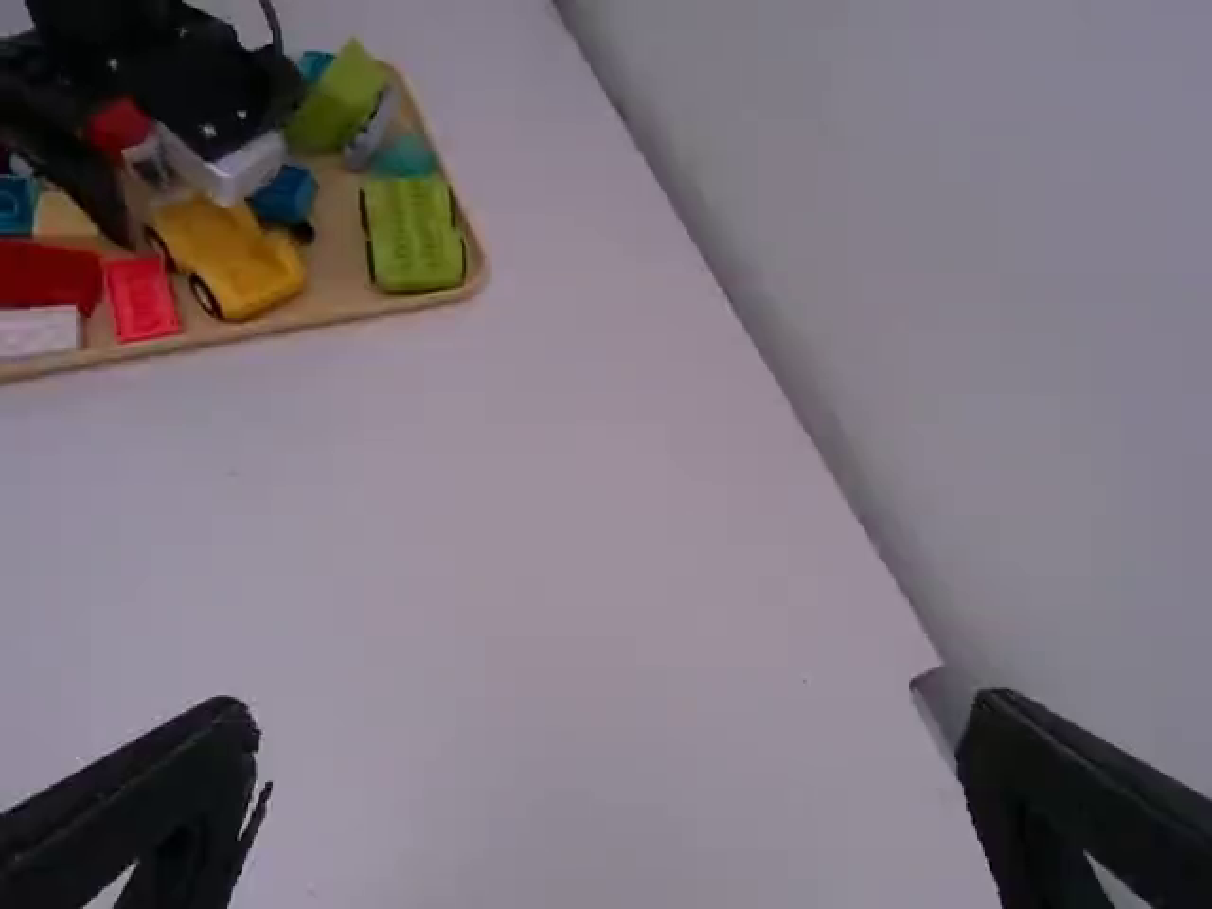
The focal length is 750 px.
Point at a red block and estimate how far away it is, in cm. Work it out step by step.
Location: (141, 302)
Opposite edges: (110, 303), (171, 293)
Size in pixels = sqrt((171 - 110)^2 + (303 - 293)^2) = 62 px
Real size: about 3.4 cm
Distance = focal length * real size / size in pixels = 750 * 3.4 / 62 = 41.1 cm
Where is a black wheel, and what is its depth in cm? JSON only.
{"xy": [199, 288], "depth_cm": 43.6}
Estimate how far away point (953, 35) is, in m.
0.366
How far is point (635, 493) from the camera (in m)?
0.445
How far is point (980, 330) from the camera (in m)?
0.389
